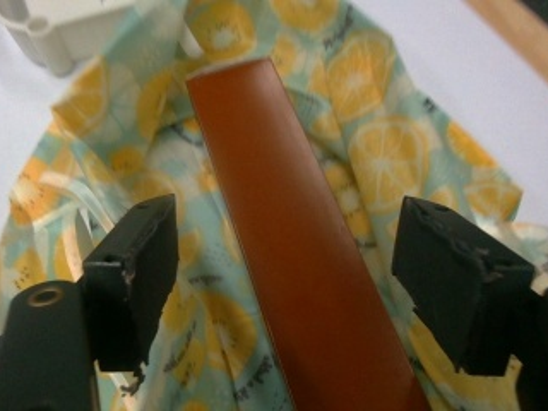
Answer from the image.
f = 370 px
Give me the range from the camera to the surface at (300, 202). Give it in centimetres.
17.1

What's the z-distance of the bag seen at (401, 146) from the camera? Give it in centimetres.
18.0

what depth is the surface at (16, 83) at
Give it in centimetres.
24.4

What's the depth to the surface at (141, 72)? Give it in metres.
0.180

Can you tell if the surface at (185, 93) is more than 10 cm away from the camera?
yes

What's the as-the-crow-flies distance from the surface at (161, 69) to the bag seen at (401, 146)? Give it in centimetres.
12.6

